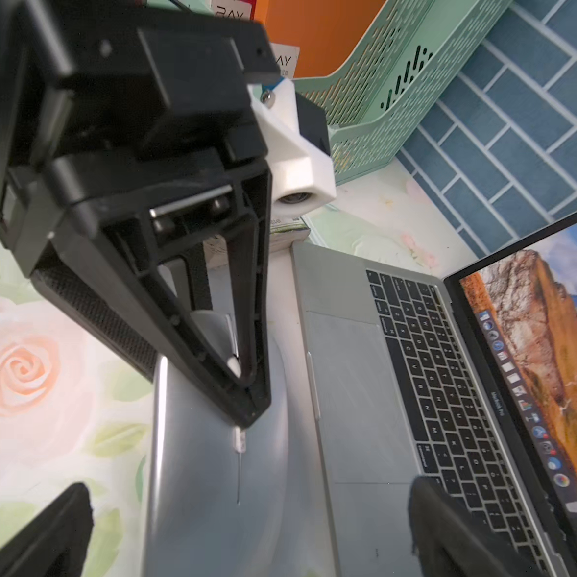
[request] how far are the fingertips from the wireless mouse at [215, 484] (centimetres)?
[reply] 1.9 centimetres in a straight line.
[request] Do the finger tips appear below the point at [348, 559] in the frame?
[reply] No.
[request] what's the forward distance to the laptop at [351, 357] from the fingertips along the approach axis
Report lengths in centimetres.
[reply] 19.4 centimetres more.
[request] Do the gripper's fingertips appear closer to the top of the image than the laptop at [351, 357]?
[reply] No.
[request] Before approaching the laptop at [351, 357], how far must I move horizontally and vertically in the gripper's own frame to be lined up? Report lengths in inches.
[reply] The gripper should go 4.0 inches to the right and 3.6 inches down.
